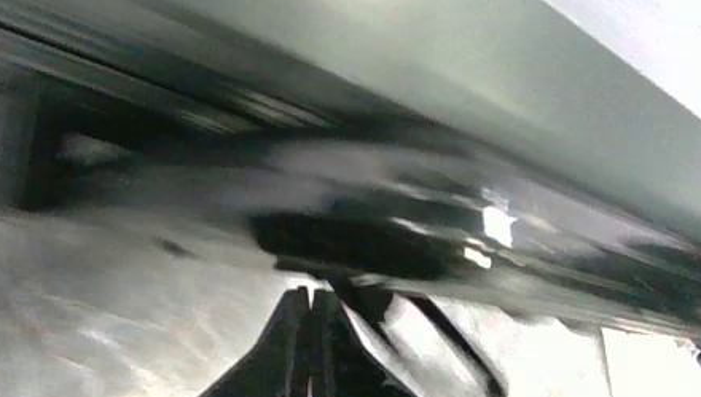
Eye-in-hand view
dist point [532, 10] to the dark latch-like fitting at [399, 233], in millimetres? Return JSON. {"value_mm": 26}
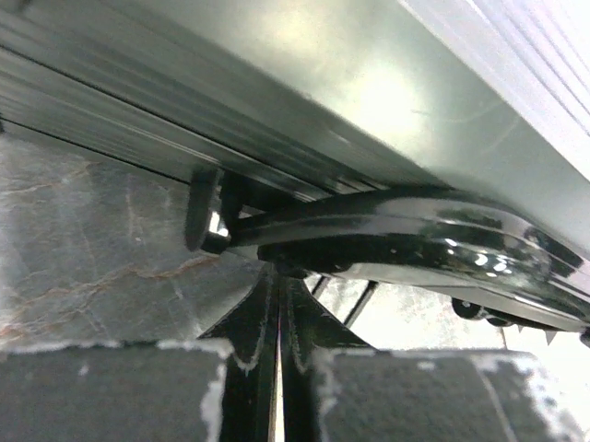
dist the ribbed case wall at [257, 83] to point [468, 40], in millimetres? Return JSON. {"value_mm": 31}
